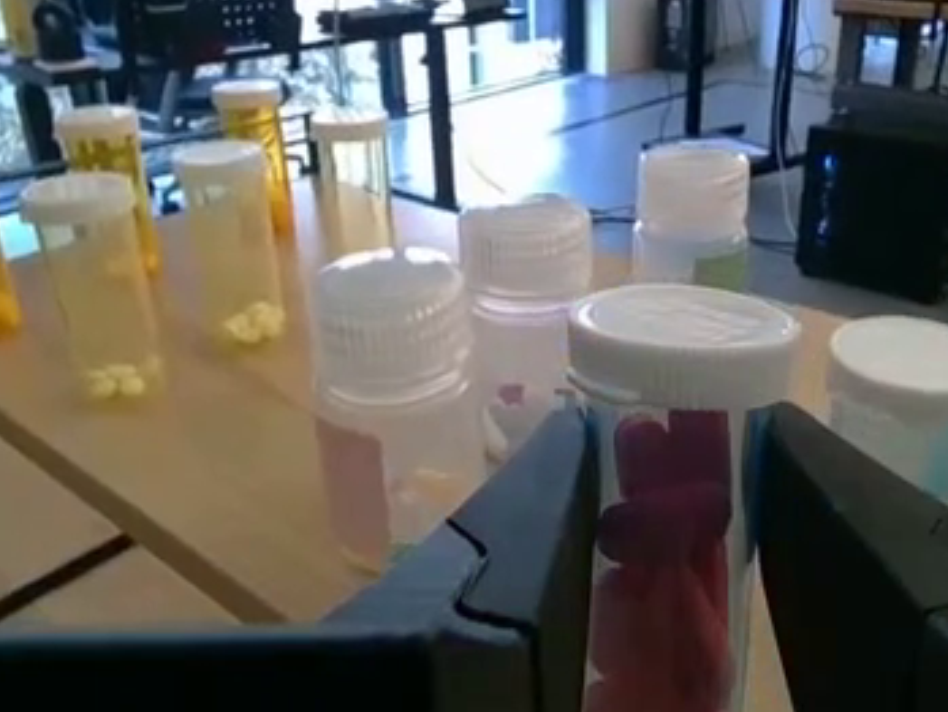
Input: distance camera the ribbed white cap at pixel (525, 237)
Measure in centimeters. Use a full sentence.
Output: Seen from the camera, the ribbed white cap at pixel (525, 237) lies at a depth of 20.2 centimeters.
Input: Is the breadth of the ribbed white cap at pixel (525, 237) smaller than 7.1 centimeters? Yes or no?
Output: yes
